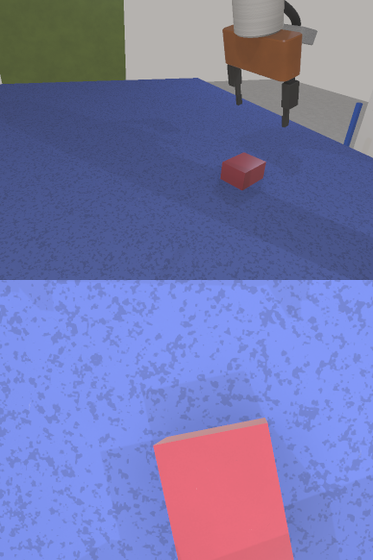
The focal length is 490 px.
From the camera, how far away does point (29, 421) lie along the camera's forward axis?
0.265m

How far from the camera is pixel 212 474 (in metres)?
0.218

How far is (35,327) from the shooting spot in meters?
0.261

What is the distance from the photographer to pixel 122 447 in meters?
0.260

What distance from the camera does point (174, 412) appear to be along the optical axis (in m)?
0.255

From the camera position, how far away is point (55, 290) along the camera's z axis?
0.259 m

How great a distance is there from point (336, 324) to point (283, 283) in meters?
0.034

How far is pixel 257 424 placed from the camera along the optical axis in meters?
0.215

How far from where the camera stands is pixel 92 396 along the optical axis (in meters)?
0.260

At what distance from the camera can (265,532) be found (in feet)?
0.710

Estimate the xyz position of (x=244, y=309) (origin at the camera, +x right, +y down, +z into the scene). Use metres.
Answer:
(0.029, -0.055, 0.247)

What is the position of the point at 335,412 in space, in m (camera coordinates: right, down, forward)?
(0.076, -0.004, 0.245)

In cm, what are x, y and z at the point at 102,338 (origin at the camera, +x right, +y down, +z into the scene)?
(-4.3, -4.1, 25.7)
